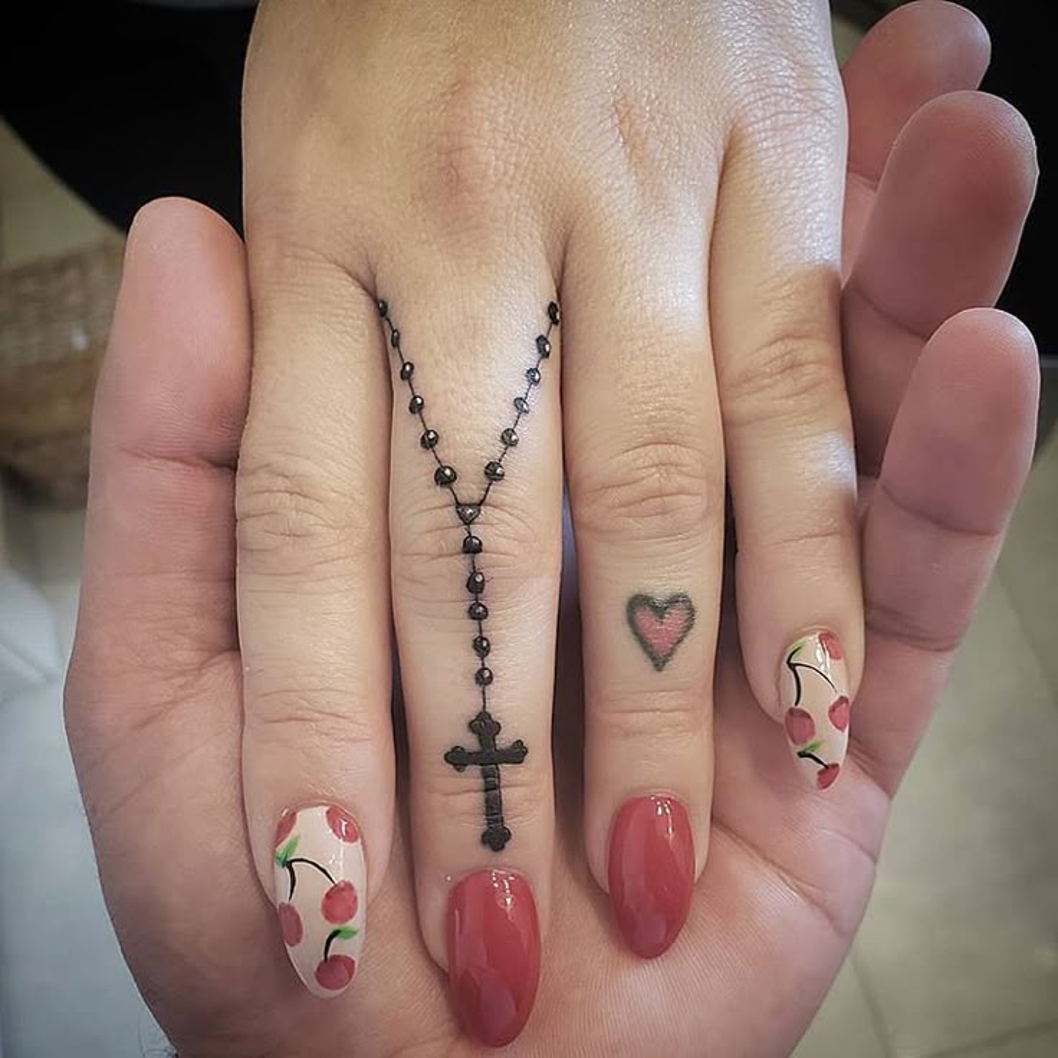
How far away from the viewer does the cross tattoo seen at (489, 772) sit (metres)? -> 0.20 metres.
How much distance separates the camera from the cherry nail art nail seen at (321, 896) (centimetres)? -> 19 centimetres.
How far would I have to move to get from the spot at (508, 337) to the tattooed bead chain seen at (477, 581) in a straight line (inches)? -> 1 inch.
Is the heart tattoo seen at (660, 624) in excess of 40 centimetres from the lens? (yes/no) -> No.
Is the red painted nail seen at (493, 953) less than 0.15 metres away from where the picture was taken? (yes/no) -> No.
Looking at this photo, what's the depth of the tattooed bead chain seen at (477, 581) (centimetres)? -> 20 centimetres.
